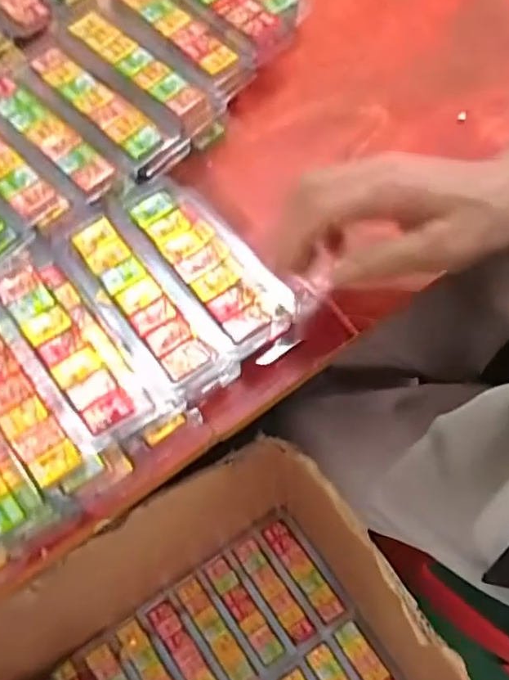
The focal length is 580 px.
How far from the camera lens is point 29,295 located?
36.5cm

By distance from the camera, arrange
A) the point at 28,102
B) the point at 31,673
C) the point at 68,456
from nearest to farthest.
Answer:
the point at 68,456
the point at 28,102
the point at 31,673

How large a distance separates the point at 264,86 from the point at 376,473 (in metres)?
0.316

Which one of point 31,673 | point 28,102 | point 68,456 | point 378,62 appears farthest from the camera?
point 31,673

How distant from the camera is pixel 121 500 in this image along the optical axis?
13.59 inches

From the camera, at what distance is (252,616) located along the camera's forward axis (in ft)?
1.949

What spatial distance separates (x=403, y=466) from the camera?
46.4 centimetres

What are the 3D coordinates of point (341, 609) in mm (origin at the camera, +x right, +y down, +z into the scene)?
(94, 290, 582)

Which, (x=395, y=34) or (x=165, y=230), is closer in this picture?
(x=165, y=230)

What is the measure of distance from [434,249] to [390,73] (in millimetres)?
243

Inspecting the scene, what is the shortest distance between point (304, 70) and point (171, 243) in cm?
20.2

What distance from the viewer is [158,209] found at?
1.279 feet

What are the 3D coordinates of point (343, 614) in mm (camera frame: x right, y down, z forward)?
(96, 296, 582)

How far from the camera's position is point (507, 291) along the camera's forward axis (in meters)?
0.489

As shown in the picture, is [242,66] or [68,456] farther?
[242,66]

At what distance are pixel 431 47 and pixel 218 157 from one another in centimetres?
19.8

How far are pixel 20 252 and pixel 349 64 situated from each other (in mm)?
291

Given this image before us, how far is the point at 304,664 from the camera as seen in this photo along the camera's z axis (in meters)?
0.567

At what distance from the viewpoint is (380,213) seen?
294 millimetres

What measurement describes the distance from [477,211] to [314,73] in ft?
0.805

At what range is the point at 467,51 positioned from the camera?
48.5cm

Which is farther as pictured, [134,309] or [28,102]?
[28,102]

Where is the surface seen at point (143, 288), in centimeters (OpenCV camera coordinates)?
(-6.6, -2.8, 36.7)
